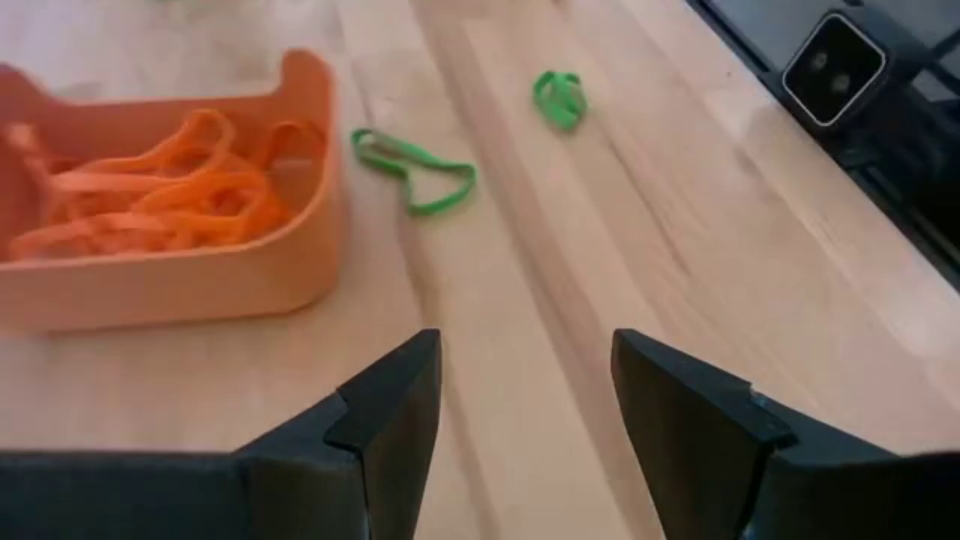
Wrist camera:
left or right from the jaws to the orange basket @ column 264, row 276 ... left
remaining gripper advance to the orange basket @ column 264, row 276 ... 2.2 inches
